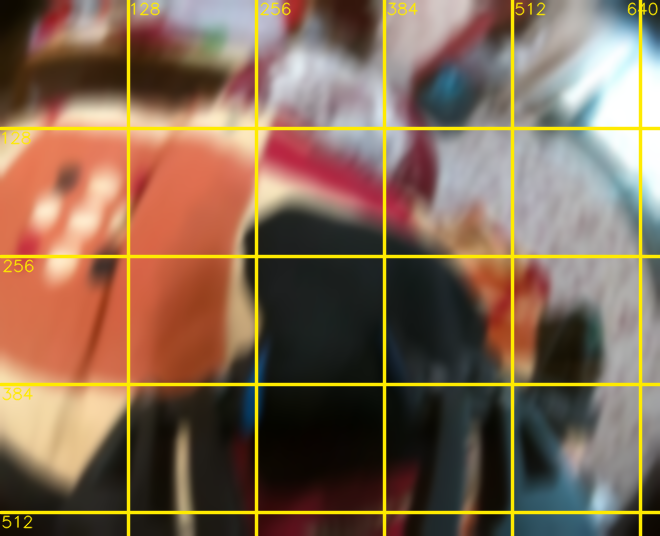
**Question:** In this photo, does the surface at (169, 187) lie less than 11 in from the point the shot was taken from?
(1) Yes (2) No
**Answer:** 1

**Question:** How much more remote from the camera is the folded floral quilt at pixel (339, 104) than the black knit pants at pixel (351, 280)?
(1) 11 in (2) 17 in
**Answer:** 1

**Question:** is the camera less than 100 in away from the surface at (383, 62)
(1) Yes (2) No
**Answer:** 1

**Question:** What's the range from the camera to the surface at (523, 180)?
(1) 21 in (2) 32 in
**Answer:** 1

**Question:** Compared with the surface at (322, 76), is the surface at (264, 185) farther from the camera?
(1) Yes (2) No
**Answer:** 2

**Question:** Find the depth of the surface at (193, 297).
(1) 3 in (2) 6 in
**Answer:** 2

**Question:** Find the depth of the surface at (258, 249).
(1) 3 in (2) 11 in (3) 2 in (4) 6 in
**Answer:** 4

